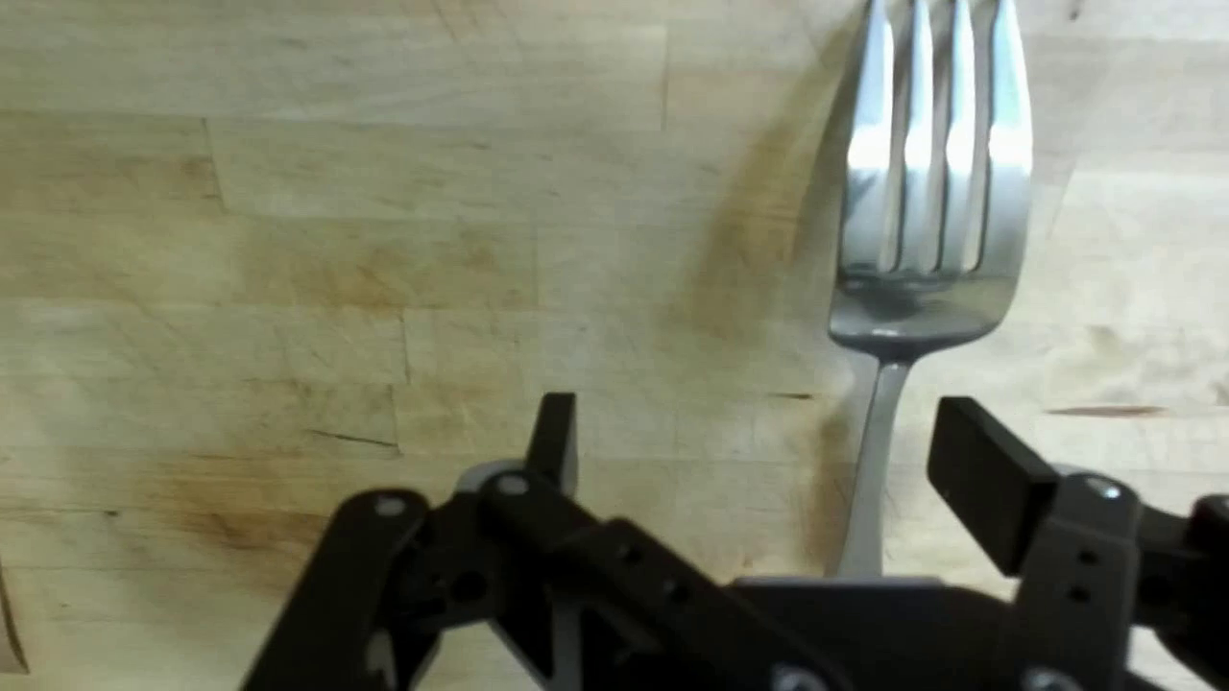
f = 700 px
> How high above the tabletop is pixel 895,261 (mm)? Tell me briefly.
Relative to the tabletop, the height of pixel 895,261 is 20 millimetres.
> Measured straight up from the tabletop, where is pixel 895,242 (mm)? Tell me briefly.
Measured up from the tabletop, pixel 895,242 is at 19 millimetres.
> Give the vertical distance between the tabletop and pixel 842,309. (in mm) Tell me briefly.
Measured up from the tabletop, pixel 842,309 is at 19 millimetres.
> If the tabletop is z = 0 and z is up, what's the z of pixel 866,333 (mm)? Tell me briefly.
Relative to the tabletop, the height of pixel 866,333 is 18 millimetres.
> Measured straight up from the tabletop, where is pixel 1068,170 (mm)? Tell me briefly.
Pixel 1068,170 is 0 millimetres above the tabletop.
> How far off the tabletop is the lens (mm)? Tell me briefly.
The camera is 167 millimetres above the tabletop.
